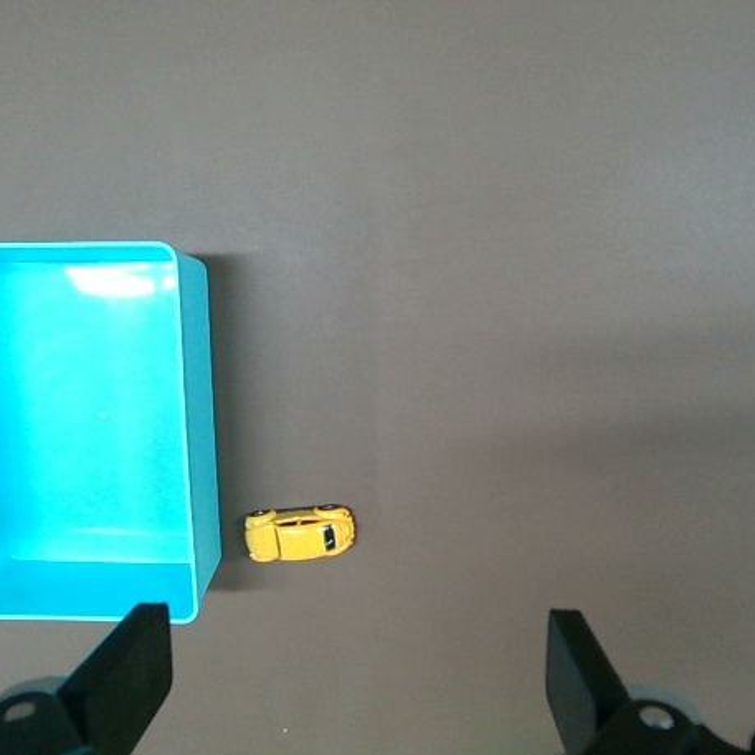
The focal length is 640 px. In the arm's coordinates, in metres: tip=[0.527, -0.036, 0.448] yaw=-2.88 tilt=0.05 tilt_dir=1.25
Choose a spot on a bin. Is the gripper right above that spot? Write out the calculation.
Bin: pixel (197, 413)
Spot straight below the gripper: (403, 405)
Offset right in the image: about -0.176 m
Offset up in the image: about 0.006 m
Image right, in the arm's axes = (cos(yaw), sin(yaw)) = (cos(-2.88), sin(-2.88)) = (-0.966, -0.259)
Image up, in the arm's axes = (-sin(yaw), cos(yaw)) = (0.259, -0.966)
Move = offset right * image right + offset up * image up = -0.176 * (-0.966, -0.259) + 0.006 * (0.259, -0.966) = (0.172, 0.040) m
Target = tip + move = (0.527, -0.036) + (0.172, 0.040) = (0.699, 0.004) m
Distance to move = sqrt(0.172^2 + 0.040^2) = 0.177 m
Lined up (within 0.02 m)? 0.177 >= 0.02, so no
